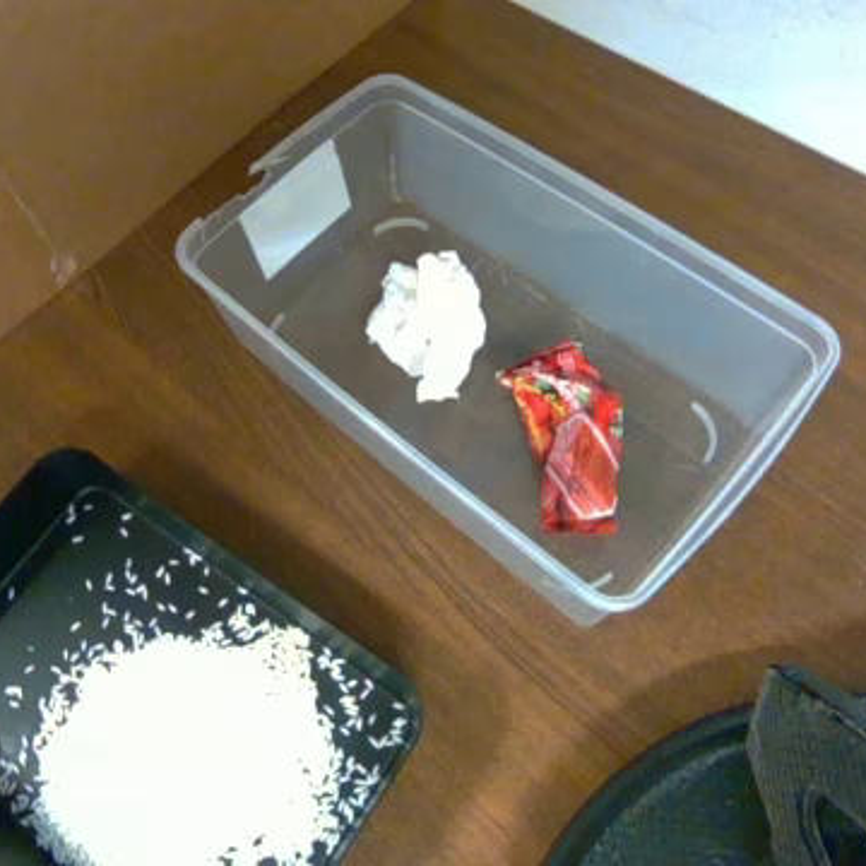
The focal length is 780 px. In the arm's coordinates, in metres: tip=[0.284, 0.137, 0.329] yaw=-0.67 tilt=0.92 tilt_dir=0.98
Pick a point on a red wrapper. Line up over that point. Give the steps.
Red wrapper: at (566, 405)
Where the gripper would land: (447, 797)
Gap right in the picture ≈ 0.075 m
Gap up in the picture ≈ 0.201 m
Picture right, in the arm's axes = (cos(yaw), sin(yaw)) = (cos(-0.67), sin(-0.67)) = (0.784, -0.621)
Picture up, in the arm's axes = (-sin(yaw), cos(yaw)) = (0.621, 0.784)
Move = gap right × picture right + gap up × picture up = 0.075 × (0.784, -0.621) + 0.201 × (0.621, 0.784) = (0.184, 0.111) m
Target = tip + move = (0.284, 0.137) + (0.184, 0.111) = (0.468, 0.248) m
Distance to move = √(0.184² + 0.111²) = 0.215 m
Lined up before the move (within 0.02 m)? 0.215 ≥ 0.02, so no
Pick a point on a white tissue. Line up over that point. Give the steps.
White tissue: at (429, 321)
Where the gripper would land: (447, 797)
Gap right in the picture ≈ -0.002 m
Gap up in the picture ≈ 0.267 m
Picture right, in the arm's axes = (cos(yaw), sin(yaw)) = (cos(-0.67), sin(-0.67)) = (0.784, -0.621)
Picture up, in the arm's axes = (-sin(yaw), cos(yaw)) = (0.621, 0.784)
Move = gap right × picture right + gap up × picture up = -0.002 × (0.784, -0.621) + 0.267 × (0.621, 0.784) = (0.164, 0.211) m
Target = tip + move = (0.284, 0.137) + (0.164, 0.211) = (0.448, 0.348) m
Distance to move = √(0.164² + 0.211²) = 0.267 m
Lined up before the move (within 0.02 m)? 0.267 ≥ 0.02, so no
